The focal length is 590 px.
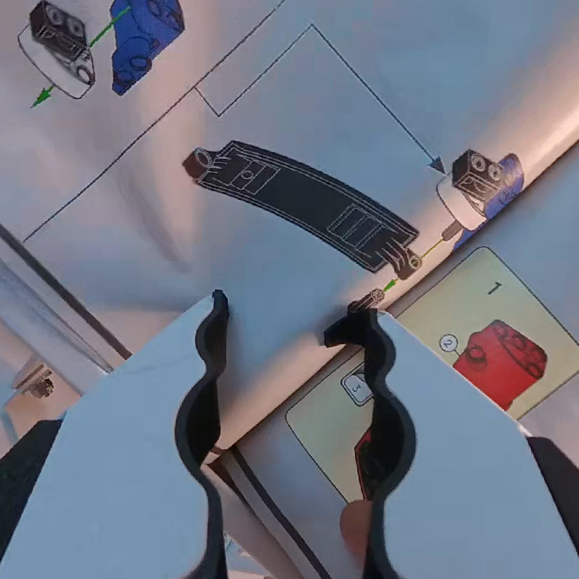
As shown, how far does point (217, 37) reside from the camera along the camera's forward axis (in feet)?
0.463

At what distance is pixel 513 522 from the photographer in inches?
2.88

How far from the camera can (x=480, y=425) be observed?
0.091m

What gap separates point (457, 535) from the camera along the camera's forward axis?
2.81 inches

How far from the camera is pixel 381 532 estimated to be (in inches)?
2.83

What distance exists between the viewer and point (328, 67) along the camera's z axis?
140mm

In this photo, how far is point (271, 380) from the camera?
0.148m
